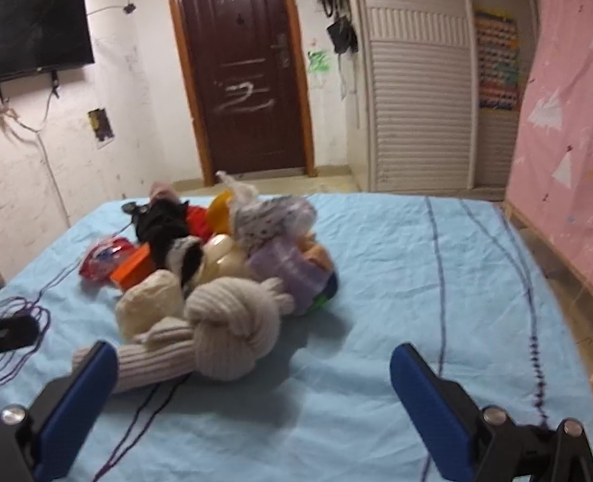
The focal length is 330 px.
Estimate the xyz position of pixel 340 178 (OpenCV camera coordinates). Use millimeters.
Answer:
(353, -489, 2541)

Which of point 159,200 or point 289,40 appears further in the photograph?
point 289,40

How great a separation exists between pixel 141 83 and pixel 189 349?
8.153 ft

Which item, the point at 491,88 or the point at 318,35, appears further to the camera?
the point at 318,35

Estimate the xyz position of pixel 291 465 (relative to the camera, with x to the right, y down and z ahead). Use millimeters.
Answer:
(1, 112, 139)

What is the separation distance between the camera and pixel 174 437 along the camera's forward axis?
15.0 cm

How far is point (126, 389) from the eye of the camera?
17.6 centimetres

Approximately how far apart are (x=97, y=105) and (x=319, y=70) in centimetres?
154.2

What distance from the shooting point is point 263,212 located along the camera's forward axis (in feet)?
0.78

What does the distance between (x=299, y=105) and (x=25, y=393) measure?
8.124 feet

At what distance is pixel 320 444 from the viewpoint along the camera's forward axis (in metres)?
0.15

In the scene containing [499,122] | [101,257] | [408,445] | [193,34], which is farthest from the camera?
[193,34]

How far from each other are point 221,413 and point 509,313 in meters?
0.22

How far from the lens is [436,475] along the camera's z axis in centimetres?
12.5

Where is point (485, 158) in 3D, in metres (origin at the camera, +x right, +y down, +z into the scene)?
(1.324, -0.573, 1.962)

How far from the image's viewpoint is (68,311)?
0.811 ft

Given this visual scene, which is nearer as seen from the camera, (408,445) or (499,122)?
(408,445)

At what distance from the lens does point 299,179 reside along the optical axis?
101.40 inches

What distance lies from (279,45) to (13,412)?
2560 millimetres

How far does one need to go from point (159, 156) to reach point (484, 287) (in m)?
2.55

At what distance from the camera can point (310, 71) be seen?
221.1 centimetres

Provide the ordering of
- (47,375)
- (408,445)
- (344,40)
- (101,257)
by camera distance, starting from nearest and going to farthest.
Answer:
(408,445), (47,375), (101,257), (344,40)

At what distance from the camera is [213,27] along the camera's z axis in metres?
2.03
